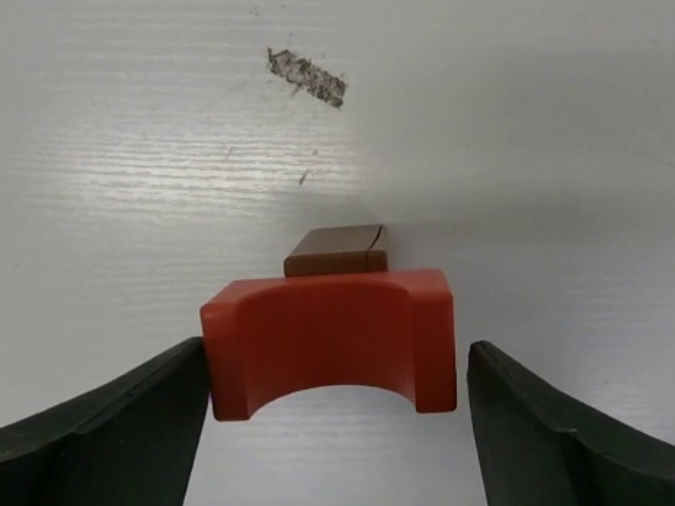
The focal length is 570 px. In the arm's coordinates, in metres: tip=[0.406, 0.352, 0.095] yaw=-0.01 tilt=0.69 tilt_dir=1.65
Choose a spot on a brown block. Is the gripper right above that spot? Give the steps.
Brown block: pixel (335, 249)
Going straight down, the gripper lands at: (336, 354)
Offset right in the picture ≈ -0.002 m
Offset up in the picture ≈ 0.025 m
Picture right, in the arm's axes = (cos(yaw), sin(yaw)) = (cos(-0.01), sin(-0.01)) = (1.000, -0.010)
Picture up, in the arm's axes = (-sin(yaw), cos(yaw)) = (0.010, 1.000)
Move = offset right × picture right + offset up × picture up = -0.002 × (1.000, -0.010) + 0.025 × (0.010, 1.000) = (-0.002, 0.025) m
Goal = tip + move = (0.406, 0.352) + (-0.002, 0.025) = (0.404, 0.377) m
Distance to move = √((-0.002)² + 0.025²) = 0.025 m
Lined up (within 0.02 m)? 0.025 ≥ 0.02, so no
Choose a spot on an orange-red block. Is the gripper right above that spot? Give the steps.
Orange-red block: pixel (282, 336)
Going straight down, the gripper lands at: (336, 354)
Offset right in the picture ≈ -0.012 m
Offset up in the picture ≈ 0.006 m
Picture right, in the arm's axes = (cos(yaw), sin(yaw)) = (cos(-0.01), sin(-0.01)) = (1.000, -0.010)
Picture up, in the arm's axes = (-sin(yaw), cos(yaw)) = (0.010, 1.000)
Move = offset right × picture right + offset up × picture up = -0.012 × (1.000, -0.010) + 0.006 × (0.010, 1.000) = (-0.012, 0.006) m
Goal = tip + move = (0.406, 0.352) + (-0.012, 0.006) = (0.394, 0.358) m
Distance to move = √((-0.012)² + 0.006²) = 0.013 m
Lined up (within 0.02 m)? 0.013 < 0.02, so yes
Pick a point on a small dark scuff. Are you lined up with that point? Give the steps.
Small dark scuff: pixel (285, 66)
Going straight down, the gripper lands at: (336, 354)
Offset right in the picture ≈ -0.026 m
Offset up in the picture ≈ 0.084 m
Picture right, in the arm's axes = (cos(yaw), sin(yaw)) = (cos(-0.01), sin(-0.01)) = (1.000, -0.010)
Picture up, in the arm's axes = (-sin(yaw), cos(yaw)) = (0.010, 1.000)
Move = offset right × picture right + offset up × picture up = -0.026 × (1.000, -0.010) + 0.084 × (0.010, 1.000) = (-0.025, 0.084) m
Goal = tip + move = (0.406, 0.352) + (-0.025, 0.084) = (0.381, 0.436) m
Distance to move = √((-0.025)² + 0.084²) = 0.088 m
Lined up (within 0.02 m)? 0.088 ≥ 0.02, so no
